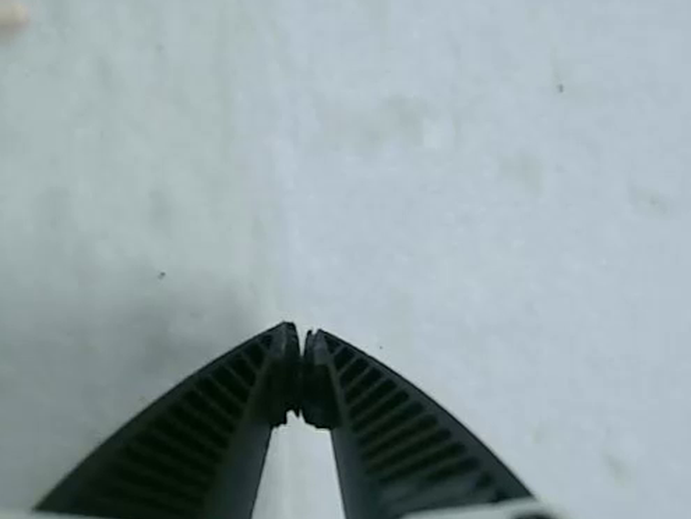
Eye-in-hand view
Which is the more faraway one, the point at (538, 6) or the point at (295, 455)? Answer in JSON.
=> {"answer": "point at (538, 6)"}
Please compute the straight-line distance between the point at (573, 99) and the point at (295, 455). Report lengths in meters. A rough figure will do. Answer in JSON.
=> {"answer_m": 0.14}
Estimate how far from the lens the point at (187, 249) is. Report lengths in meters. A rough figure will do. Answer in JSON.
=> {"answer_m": 0.16}
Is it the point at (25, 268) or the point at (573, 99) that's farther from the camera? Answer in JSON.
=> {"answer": "point at (573, 99)"}
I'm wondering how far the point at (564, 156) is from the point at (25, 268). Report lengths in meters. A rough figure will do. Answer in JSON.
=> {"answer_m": 0.16}
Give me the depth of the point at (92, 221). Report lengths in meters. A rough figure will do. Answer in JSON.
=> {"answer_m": 0.15}
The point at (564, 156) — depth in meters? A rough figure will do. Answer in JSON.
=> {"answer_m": 0.20}
